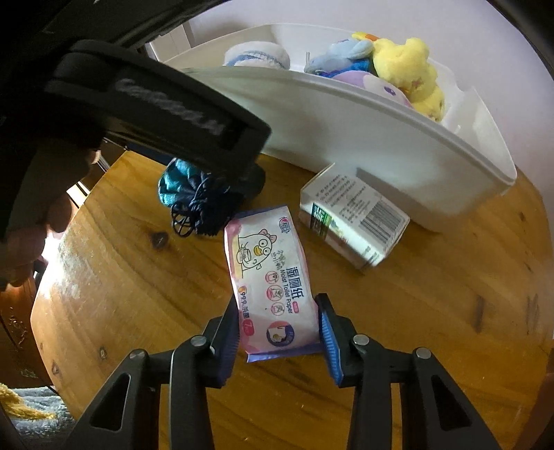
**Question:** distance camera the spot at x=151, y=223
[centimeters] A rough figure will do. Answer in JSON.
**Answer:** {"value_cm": 15}

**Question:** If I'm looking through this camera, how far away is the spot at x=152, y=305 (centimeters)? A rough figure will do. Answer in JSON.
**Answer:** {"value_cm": 12}

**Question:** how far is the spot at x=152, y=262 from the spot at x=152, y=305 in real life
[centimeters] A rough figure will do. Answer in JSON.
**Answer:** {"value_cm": 3}

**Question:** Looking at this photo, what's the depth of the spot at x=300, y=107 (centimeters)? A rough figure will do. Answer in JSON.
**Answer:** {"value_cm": 11}

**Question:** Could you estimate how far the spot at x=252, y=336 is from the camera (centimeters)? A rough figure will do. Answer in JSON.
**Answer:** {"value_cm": 9}

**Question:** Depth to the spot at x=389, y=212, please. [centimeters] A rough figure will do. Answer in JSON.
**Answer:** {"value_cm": 11}

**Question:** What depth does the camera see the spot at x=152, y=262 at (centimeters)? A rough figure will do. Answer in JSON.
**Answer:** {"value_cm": 13}

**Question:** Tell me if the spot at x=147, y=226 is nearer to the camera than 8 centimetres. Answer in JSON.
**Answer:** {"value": false}

